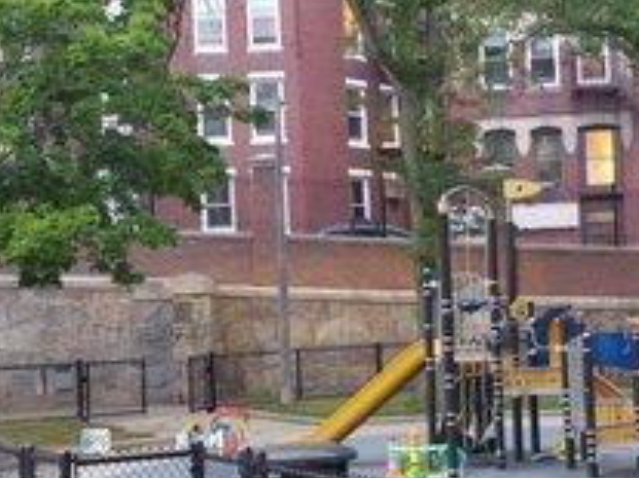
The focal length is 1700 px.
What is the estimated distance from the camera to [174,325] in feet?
124

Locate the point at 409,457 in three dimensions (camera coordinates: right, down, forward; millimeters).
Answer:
(1024, 2503, 19429)

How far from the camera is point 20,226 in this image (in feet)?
75.6

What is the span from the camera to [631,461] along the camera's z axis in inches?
852

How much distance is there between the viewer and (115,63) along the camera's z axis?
933 inches

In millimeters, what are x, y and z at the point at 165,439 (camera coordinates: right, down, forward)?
(-2440, 3185, 27237)

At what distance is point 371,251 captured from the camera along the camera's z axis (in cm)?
4043

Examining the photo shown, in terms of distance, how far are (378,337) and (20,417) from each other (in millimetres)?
9207

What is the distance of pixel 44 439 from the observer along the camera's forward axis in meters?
28.5

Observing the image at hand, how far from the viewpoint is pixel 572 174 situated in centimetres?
5826

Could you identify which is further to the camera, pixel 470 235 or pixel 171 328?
pixel 171 328

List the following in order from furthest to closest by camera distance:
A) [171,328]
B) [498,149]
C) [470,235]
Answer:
[498,149] → [171,328] → [470,235]

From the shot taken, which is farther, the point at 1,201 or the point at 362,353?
the point at 362,353

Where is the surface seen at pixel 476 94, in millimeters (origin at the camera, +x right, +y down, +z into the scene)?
(4072, -3750, 43920)

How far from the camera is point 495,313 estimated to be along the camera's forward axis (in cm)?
2195

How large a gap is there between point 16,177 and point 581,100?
120ft

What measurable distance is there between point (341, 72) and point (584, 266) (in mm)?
15380

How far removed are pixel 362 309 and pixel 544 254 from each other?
5.28 m

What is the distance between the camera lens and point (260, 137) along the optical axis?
180 ft

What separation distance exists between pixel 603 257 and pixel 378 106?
15.4 metres

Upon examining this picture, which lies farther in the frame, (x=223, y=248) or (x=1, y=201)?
(x=223, y=248)

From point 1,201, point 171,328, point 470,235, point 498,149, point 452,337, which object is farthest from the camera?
point 498,149

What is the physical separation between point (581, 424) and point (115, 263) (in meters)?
8.37
